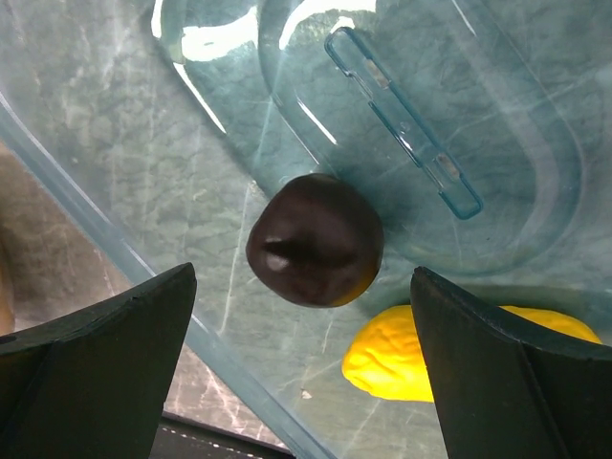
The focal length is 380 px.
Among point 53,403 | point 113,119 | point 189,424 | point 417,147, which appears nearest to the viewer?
point 53,403

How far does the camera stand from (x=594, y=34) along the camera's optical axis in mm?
143

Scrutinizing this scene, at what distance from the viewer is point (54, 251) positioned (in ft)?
1.07

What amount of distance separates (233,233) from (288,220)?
0.298 feet

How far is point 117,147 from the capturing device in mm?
251

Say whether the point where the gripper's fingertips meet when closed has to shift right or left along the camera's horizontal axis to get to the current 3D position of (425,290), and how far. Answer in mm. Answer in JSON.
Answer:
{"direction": "right", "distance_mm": 44}

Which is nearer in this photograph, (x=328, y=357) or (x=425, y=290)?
(x=425, y=290)

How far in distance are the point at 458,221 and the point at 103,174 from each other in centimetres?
23.8

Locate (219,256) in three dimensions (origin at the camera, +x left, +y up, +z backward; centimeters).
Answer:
(6.5, -2.0, -25.9)

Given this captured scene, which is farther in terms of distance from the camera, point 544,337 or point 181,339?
point 181,339

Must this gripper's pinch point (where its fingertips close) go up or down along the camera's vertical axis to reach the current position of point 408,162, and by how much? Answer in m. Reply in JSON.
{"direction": "up", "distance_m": 0.051}

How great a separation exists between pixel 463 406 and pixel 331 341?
0.540 feet

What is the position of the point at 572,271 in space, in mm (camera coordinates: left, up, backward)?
(-126, -21, -181)

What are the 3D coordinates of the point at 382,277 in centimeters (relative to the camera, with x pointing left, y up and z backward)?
(-4.0, -2.9, -22.0)

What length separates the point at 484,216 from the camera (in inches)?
7.28

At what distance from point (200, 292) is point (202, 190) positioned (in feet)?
0.27

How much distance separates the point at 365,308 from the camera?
0.766 ft

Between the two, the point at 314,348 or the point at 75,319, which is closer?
the point at 75,319

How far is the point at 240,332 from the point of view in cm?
28.4

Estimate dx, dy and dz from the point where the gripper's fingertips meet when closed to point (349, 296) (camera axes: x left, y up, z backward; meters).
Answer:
(-0.022, -0.014, -0.025)

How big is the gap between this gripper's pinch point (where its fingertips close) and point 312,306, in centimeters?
3.5

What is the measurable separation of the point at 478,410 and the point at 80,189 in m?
0.30

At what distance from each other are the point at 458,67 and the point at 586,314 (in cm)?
13.7

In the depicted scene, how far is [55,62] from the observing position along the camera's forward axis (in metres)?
0.24

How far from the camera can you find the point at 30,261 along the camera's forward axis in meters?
0.35

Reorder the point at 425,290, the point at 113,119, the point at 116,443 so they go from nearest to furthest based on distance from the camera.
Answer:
the point at 116,443 → the point at 425,290 → the point at 113,119

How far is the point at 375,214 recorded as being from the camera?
179 mm
